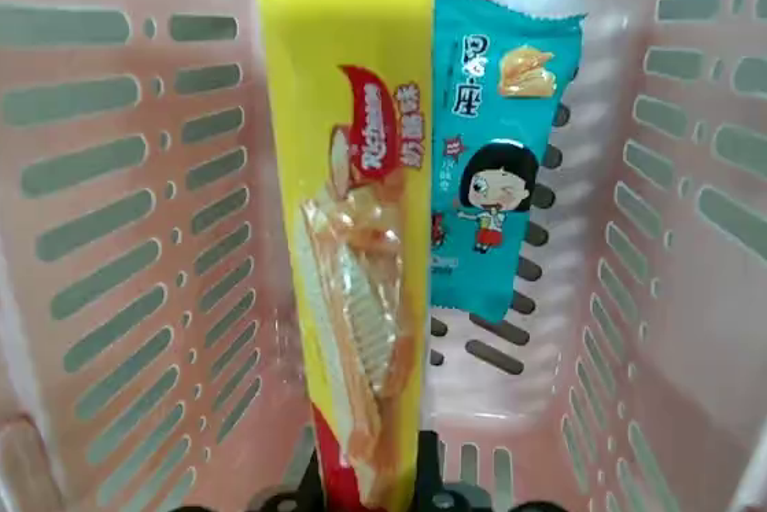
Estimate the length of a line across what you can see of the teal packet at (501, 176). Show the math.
True span ≈ 12.4 cm
Opposite edges: (494, 322), (509, 10)
Apparent span = √((509 − 494)² + (322 − 10)²) = 312 px
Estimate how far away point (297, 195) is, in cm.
8.7
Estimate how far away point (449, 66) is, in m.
0.19
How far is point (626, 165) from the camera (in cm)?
20.6
